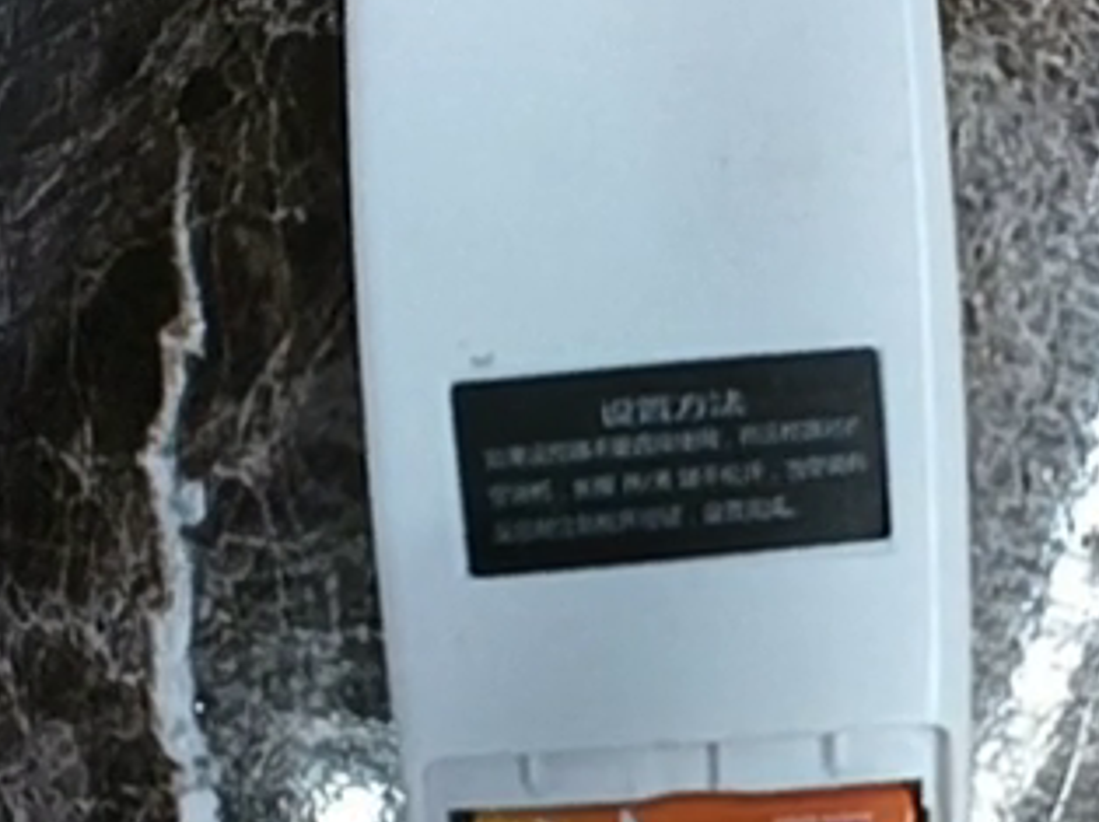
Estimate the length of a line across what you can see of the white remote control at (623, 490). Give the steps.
Physical size ≈ 5.2 cm
Endpoints: (372, 509), (962, 466)
Size in pixels = sqrt((962 - 372)^2 + (509 - 466)^2) = 592 px
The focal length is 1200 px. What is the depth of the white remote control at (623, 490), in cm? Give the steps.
Depth = focal length * physical size / size in pixels = 1200 * 5.2 / 592 = 10.5 cm
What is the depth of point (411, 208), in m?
0.099
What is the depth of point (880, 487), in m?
0.103
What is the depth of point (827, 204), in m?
0.100
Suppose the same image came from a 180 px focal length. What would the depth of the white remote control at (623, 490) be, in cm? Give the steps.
Depth = focal length * physical size / size in pixels = 180 * 5.2 / 592 = 1.6 cm
